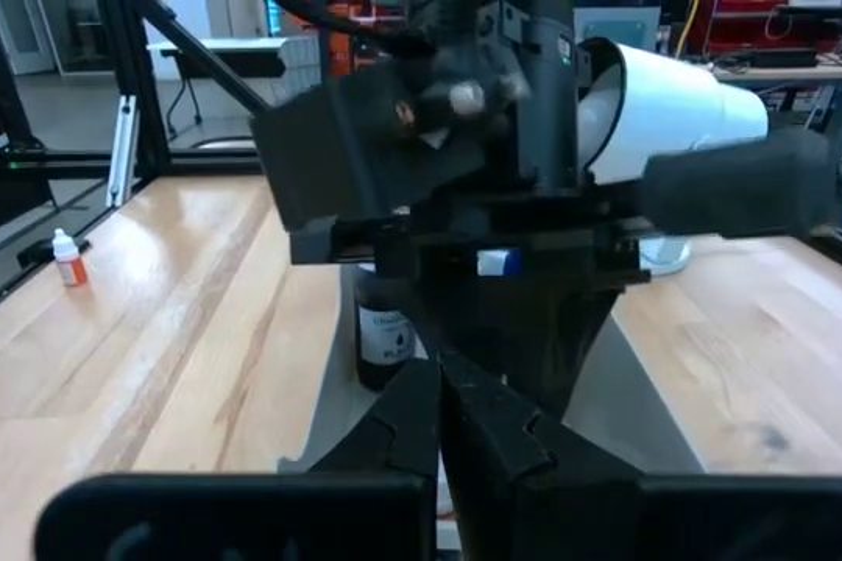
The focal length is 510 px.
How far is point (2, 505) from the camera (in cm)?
24.4
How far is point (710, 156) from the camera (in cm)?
11.3
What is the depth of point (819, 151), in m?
0.103
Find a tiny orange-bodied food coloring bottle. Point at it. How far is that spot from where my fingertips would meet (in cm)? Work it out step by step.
Where the fingertips would meet: at (436, 368), depth ≈ 10.9 cm
Tiny orange-bodied food coloring bottle: at (64, 248), depth ≈ 41.9 cm
Forward = object depth − fingertip depth = 41.9 − 10.9 = 31.0 cm
Right of the fingertips ≈ -28.0 cm
Down from the fingertips ≈ -4.7 cm
Distance = √(forward² + right² + down²) = √(31.0² + (-28.0)² + (-4.7)²) = 42.0 cm
